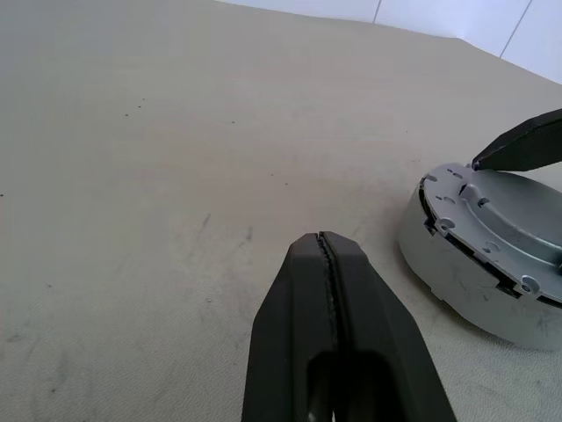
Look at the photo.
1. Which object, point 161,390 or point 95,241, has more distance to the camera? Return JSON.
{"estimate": "point 95,241"}
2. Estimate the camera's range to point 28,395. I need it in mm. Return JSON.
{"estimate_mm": 98}
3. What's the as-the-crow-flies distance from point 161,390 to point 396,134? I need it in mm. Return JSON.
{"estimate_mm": 260}
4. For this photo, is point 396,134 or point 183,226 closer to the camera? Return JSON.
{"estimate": "point 183,226"}
